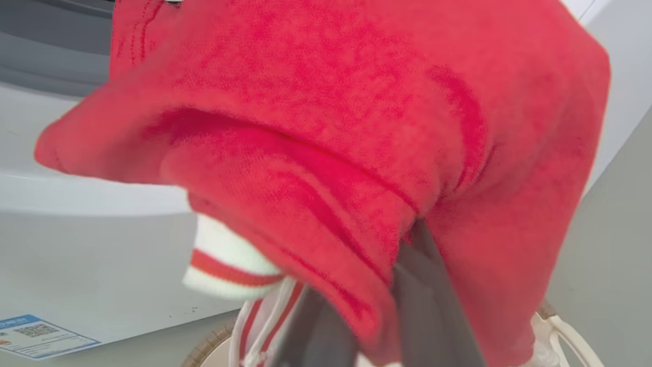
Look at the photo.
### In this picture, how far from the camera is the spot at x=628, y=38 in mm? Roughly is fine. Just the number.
231

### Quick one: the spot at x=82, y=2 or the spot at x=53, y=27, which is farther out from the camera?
spot at x=82, y=2

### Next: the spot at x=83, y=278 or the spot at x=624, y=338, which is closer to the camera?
spot at x=83, y=278

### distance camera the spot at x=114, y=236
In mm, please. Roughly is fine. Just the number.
308

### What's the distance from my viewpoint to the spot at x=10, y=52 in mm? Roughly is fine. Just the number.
207

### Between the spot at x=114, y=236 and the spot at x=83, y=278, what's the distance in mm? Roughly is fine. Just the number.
68

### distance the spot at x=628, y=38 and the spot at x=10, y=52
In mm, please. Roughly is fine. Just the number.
330

